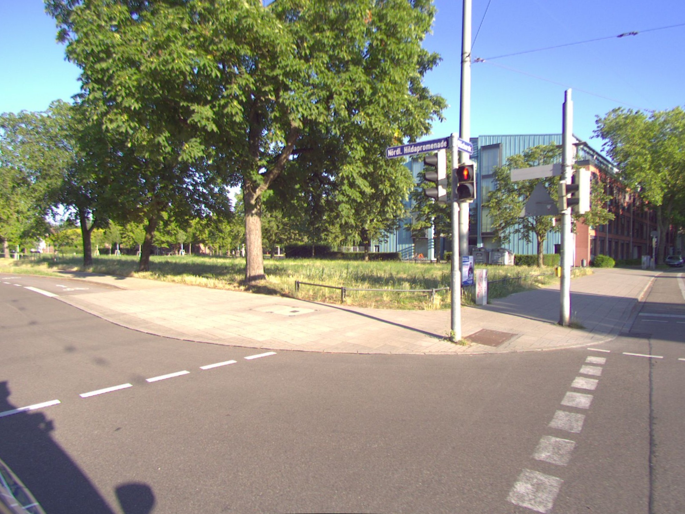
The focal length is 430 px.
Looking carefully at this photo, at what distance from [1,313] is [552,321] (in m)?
12.3

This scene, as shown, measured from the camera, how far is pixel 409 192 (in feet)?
43.5

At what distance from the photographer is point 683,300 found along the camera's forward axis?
1441 centimetres

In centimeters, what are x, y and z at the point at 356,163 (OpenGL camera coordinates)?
(38, 240, -1136)

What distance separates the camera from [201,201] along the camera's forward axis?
823 inches

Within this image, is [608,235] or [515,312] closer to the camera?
[515,312]

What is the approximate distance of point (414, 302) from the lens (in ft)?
34.7

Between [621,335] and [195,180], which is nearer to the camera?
[621,335]

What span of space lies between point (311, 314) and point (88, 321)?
4440 mm

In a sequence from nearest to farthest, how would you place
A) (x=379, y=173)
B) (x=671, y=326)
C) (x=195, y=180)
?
(x=671, y=326) < (x=379, y=173) < (x=195, y=180)

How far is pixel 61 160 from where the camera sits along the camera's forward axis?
25.3 meters

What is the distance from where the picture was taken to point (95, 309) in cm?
1028

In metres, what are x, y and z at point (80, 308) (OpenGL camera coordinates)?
(-6.43, -1.23, -10.35)

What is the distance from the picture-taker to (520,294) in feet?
47.0

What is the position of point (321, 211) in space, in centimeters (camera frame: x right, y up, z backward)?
(-98, 204, -1968)

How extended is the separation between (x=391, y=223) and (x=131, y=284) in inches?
1088

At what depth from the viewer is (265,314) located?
356 inches

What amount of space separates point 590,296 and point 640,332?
6208 millimetres

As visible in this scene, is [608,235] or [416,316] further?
[608,235]

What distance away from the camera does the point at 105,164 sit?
1842cm

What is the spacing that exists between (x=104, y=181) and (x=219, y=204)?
521 cm

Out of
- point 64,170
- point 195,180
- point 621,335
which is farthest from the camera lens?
point 64,170

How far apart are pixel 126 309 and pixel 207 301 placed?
1.93 meters
